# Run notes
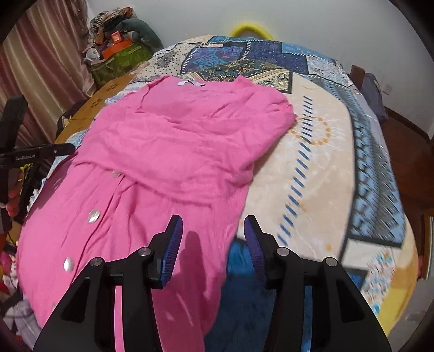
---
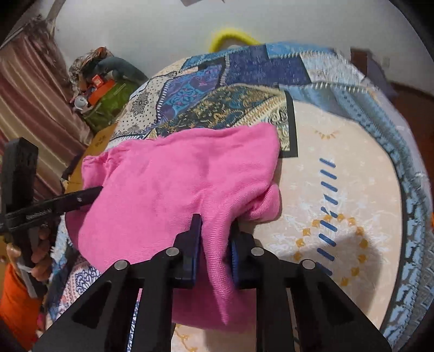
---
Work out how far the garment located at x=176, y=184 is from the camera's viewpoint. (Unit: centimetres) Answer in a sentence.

The camera is 13.6 cm from the garment located at x=176, y=184.

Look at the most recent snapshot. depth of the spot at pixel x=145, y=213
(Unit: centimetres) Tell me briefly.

About 13.1 cm.

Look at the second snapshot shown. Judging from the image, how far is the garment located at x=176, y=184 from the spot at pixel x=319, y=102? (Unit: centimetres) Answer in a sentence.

I'd say 23.3 cm.

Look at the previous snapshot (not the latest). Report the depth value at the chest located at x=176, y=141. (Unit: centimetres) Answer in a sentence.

The depth is 19.0 cm.

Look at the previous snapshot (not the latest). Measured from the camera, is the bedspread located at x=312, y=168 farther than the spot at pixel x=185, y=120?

No

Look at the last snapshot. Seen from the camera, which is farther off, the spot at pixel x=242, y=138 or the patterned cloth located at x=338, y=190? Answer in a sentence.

The spot at pixel x=242, y=138 is further away.

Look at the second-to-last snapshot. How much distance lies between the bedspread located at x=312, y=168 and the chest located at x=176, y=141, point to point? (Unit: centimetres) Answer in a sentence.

They're about 15.4 cm apart.

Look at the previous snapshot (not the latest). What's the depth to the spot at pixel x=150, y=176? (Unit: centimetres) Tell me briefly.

Somewhere near 17.2 cm.

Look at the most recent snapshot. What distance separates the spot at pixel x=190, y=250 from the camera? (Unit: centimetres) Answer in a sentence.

That's 7.9 cm.

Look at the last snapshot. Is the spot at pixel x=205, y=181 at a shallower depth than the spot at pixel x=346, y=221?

No

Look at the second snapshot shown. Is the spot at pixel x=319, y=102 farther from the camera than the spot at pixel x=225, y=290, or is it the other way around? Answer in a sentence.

The spot at pixel x=319, y=102 is the more distant one.

